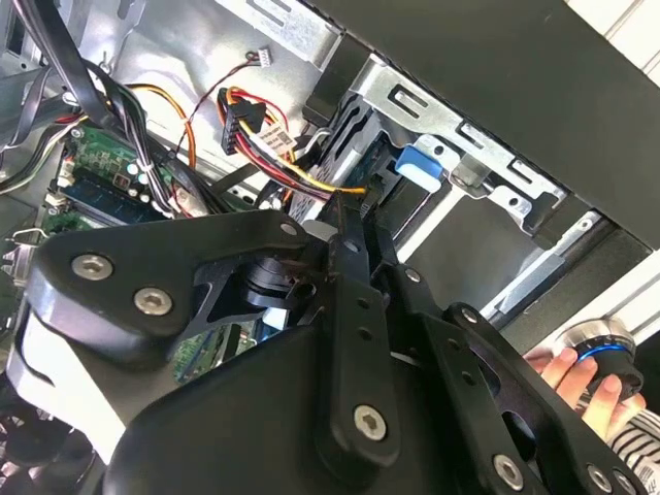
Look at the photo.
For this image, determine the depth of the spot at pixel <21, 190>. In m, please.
0.317 meters
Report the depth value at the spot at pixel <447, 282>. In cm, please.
23.5 centimeters
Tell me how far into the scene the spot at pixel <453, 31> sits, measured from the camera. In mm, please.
108 millimeters
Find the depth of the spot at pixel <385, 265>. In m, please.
0.129 meters
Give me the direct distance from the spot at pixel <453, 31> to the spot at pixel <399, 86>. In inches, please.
0.8 inches
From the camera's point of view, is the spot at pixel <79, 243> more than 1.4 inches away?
yes
